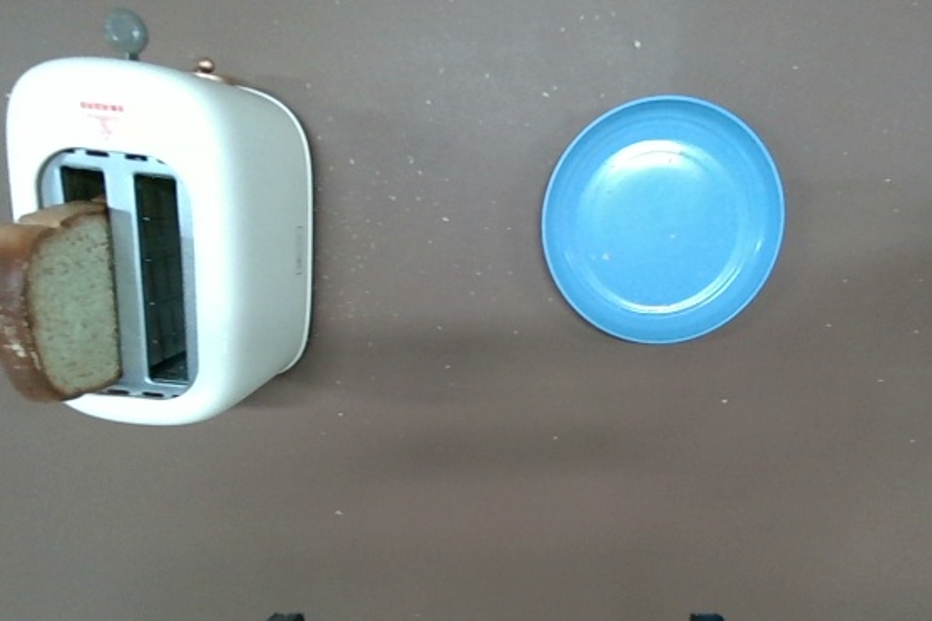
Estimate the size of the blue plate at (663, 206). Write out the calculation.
Real size ~ 19.7 cm
Edges: (663, 96), (663, 342)
Apparent size = 342 - 96 = 246 px
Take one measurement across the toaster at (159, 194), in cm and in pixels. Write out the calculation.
Real size ~ 21.5 cm
Edges: (159, 66), (159, 424)
Apparent size = 424 - 66 = 358 px
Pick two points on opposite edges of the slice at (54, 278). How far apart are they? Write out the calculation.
Real size ~ 10.4 cm
Edges: (49, 208), (63, 400)
Apparent size = sqrt((63 - 49)**2 + (400 - 208)**2) = 193 px
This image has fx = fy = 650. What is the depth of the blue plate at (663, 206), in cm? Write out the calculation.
Distance from the camera = focal length * real size / apparent size = 650 * 19.7 / 246 = 52.1 cm
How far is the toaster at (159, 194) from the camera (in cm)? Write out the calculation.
Distance from the camera = focal length * real size / apparent size = 650 * 21.5 / 358 = 39.0 cm
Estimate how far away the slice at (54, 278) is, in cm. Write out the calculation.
Distance from the camera = focal length * real size / apparent size = 650 * 10.4 / 193 = 35.0 cm
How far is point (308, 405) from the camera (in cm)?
58.8
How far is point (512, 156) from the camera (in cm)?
53.0
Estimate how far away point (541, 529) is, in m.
0.63
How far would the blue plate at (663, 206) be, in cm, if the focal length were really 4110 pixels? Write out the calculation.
Distance from the camera = focal length * real size / apparent size = 4110 * 19.7 / 246 = 329.1 cm
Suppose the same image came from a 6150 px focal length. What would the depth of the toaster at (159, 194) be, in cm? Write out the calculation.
Distance from the camera = focal length * real size / apparent size = 6150 * 21.5 / 358 = 369.3 cm
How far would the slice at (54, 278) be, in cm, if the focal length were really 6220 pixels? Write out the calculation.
Distance from the camera = focal length * real size / apparent size = 6220 * 10.4 / 193 = 335.2 cm
